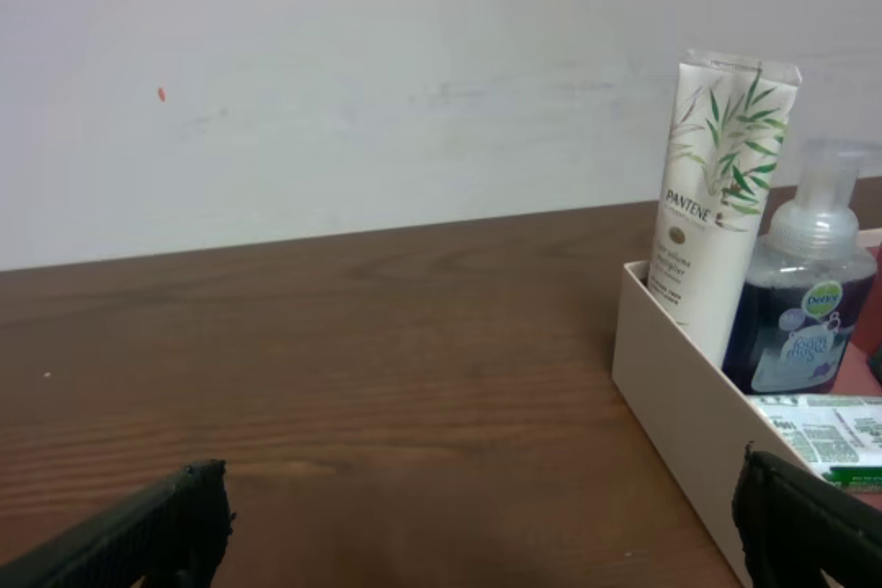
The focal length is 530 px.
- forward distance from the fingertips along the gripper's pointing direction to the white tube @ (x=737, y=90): 17.9 centimeters
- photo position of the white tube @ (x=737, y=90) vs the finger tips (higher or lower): Higher
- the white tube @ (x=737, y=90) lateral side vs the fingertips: Right
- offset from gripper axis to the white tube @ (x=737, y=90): 11.9 centimeters right; 5.1 centimeters up
